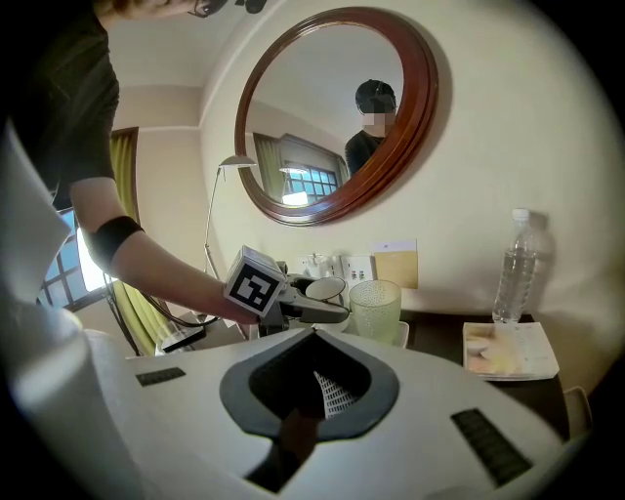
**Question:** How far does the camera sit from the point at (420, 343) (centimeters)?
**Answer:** about 22.0 cm

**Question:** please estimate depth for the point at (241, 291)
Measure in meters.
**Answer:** about 0.176 m

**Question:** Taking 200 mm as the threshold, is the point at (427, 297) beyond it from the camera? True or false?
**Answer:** true

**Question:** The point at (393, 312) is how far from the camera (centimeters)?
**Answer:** about 18.2 cm

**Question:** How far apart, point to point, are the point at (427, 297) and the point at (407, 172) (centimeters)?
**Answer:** about 28.1 cm

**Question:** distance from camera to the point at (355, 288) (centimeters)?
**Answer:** about 23.3 cm

